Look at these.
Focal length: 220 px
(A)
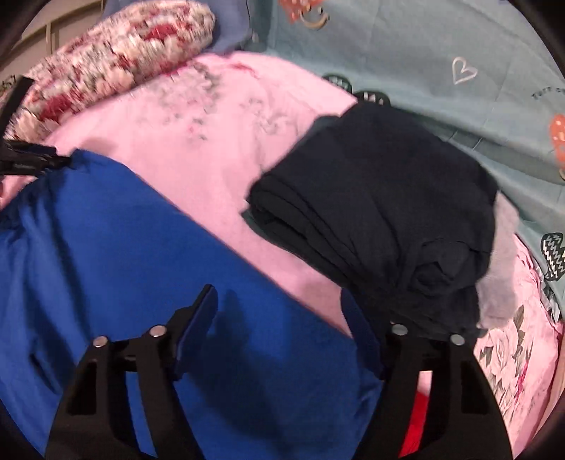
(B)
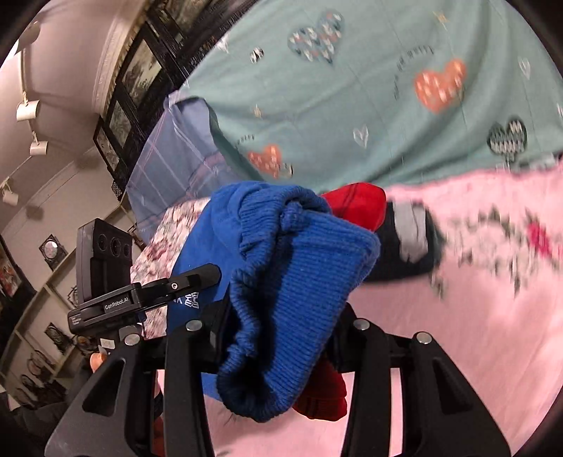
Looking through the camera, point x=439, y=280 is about 28.8 cm away.
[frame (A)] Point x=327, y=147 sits 14.3 cm from the camera.
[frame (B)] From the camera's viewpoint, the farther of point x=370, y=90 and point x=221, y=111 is point x=221, y=111.
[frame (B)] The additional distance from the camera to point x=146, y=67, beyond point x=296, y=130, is 11.7 cm.
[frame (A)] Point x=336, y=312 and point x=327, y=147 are 11.7 cm apart.
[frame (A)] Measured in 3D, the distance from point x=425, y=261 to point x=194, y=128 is 27.7 cm.
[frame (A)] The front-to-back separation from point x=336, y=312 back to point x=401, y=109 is 13.3 cm.
